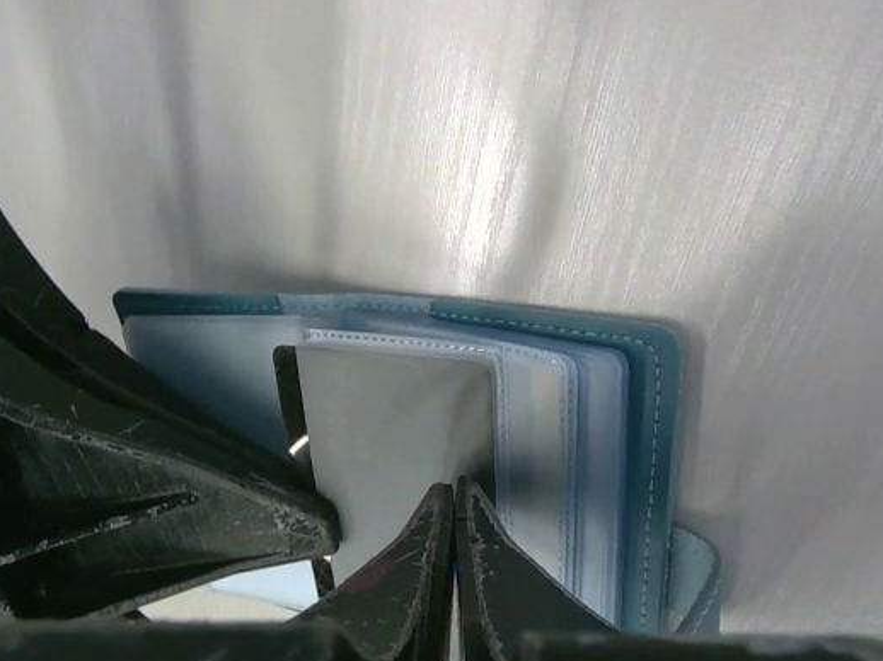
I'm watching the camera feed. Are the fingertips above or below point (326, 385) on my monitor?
Below
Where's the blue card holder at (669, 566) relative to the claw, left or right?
Right
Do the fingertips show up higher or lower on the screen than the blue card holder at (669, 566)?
Higher
